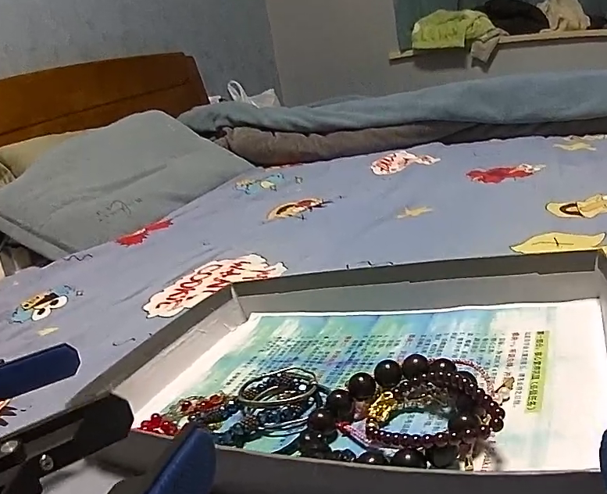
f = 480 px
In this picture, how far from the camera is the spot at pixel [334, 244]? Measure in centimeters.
Looks like 55.1 cm.
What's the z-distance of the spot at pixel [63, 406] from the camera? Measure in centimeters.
I'd estimate 33.9 cm.
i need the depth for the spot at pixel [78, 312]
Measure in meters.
0.559 m or so.
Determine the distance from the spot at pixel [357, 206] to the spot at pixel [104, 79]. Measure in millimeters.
1284 mm
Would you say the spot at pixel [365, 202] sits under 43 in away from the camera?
Yes
